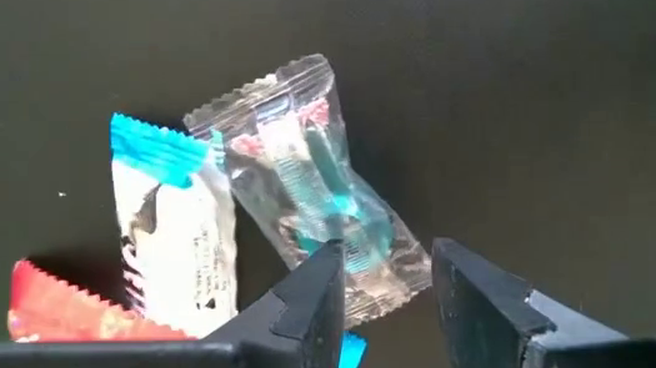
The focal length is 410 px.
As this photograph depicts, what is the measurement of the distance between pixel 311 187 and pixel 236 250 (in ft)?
0.104

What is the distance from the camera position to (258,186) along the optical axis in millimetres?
111

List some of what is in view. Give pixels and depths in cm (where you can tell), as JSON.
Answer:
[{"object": "red packet", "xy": [61, 311], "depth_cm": 11.7}, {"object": "blue-and-white bar", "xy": [174, 222], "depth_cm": 10.7}, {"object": "clear sweet", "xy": [367, 255]}]

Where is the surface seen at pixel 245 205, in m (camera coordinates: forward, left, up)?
(0.115, 0.023, -0.006)

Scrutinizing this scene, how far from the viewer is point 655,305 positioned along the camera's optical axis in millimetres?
113

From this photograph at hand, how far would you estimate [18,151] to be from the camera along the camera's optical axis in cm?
12.0

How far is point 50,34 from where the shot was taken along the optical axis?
0.109m

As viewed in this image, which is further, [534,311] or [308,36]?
[308,36]

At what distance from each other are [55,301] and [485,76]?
0.133m

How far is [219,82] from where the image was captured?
0.109 m

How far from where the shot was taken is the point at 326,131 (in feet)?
0.346

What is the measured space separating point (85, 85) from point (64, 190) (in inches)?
1.27

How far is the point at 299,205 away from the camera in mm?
111

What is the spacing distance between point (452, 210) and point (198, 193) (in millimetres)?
69

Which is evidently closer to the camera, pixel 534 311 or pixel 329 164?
pixel 534 311

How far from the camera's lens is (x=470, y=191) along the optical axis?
110mm

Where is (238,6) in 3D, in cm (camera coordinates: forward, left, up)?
(10.2, 2.2, 4.4)
